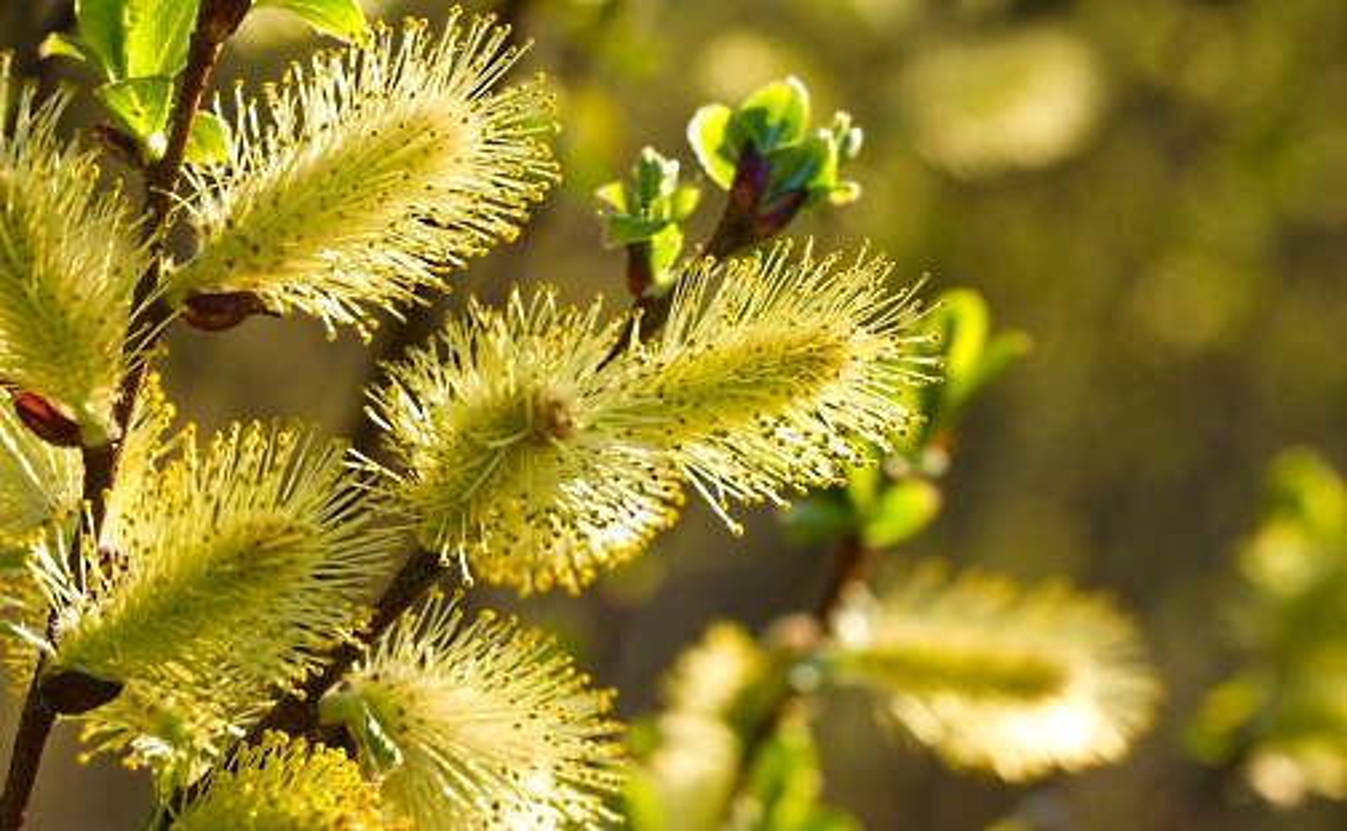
The reddish bud scale at <223, 308> lies at roughly 0.184 meters from the camera.
The z-distance from the camera to the surface at <220, 543> is 0.185 meters.
As far as I can tell, the twig at <338, 661> is 0.192 meters from the camera.
Seen from the camera, the green leaf at <140, 110> lies at a depth of 0.184 meters.
The segment joining the reddish bud scale at <223, 308> and the twig at <338, 661> has a length of 0.031 meters.
